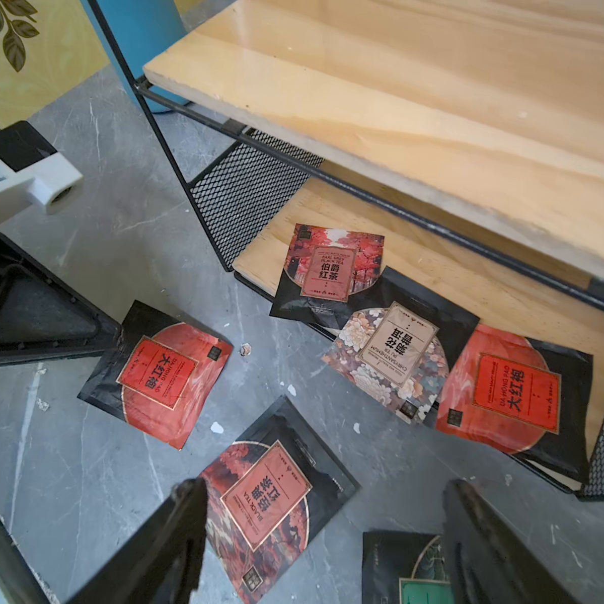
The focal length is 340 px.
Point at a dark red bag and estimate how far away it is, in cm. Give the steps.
Pixel: (273, 496)
Endpoints: (220, 455), (308, 544)
Apparent span = √((308 − 220)² + (544 − 455)²) = 125 px
Actual span ≈ 8.0 cm
Depth = focal length × actual span / apparent span = 340 × 8.0 / 125 = 21.8 cm
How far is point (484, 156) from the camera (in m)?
0.118
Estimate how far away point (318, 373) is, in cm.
26.3
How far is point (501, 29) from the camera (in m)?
0.151
